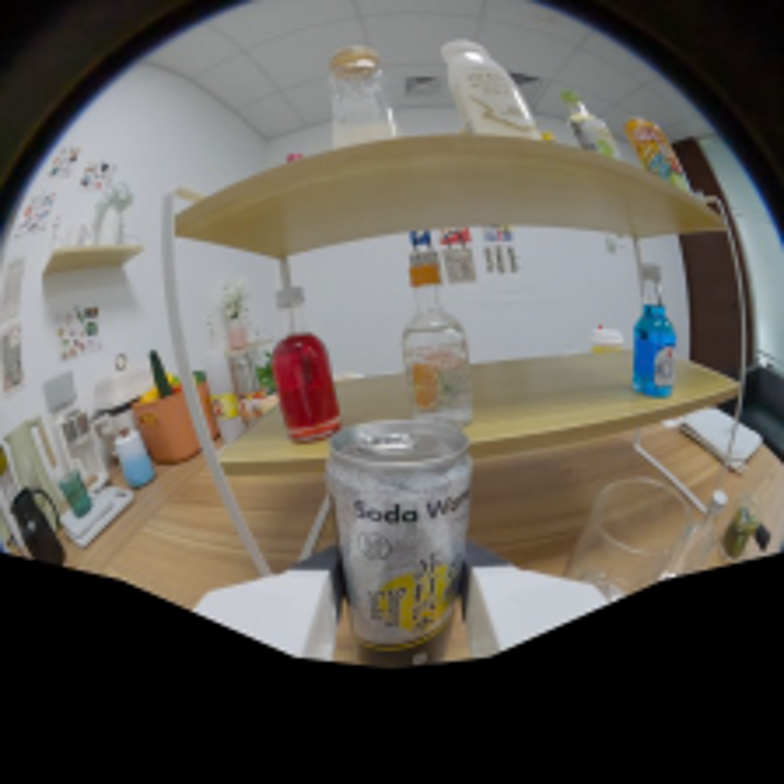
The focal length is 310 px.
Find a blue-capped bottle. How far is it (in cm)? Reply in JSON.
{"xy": [645, 383], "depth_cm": 16.7}
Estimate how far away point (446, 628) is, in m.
0.097
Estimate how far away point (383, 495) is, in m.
0.082
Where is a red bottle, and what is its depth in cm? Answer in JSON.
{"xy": [299, 362], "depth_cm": 17.8}
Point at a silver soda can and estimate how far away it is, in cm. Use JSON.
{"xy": [400, 491], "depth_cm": 8.2}
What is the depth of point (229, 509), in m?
0.184
